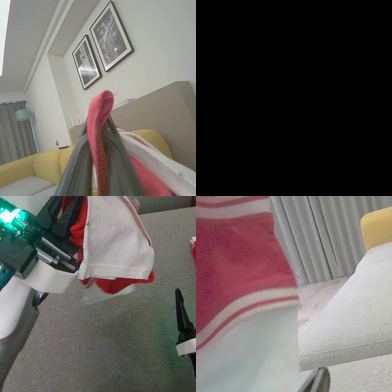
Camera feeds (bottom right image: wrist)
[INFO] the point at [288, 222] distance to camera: 3.86 m
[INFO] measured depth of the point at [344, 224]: 3.62 m
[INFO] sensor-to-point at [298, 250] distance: 3.91 m
